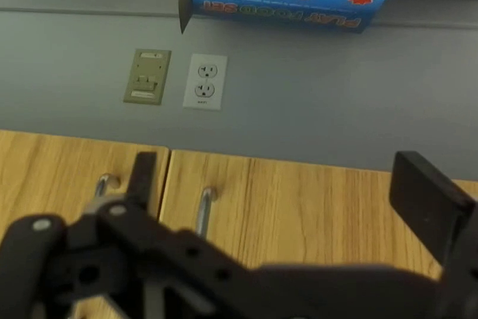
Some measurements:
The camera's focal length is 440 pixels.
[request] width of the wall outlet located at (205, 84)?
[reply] 6.7 centimeters.
